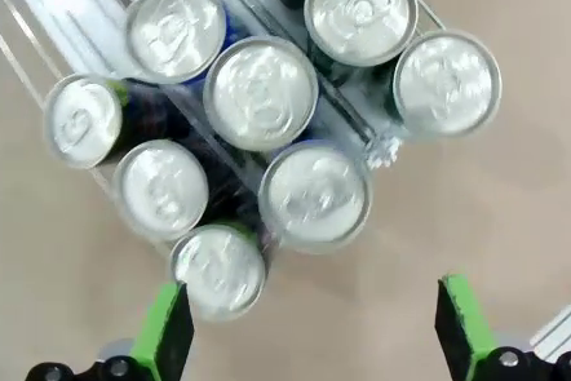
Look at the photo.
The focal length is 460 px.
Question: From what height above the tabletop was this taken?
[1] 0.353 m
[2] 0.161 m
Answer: [1] 0.353 m

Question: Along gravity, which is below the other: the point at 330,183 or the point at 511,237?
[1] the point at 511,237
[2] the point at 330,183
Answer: [1] the point at 511,237

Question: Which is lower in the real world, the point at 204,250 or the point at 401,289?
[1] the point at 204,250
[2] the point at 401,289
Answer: [2] the point at 401,289

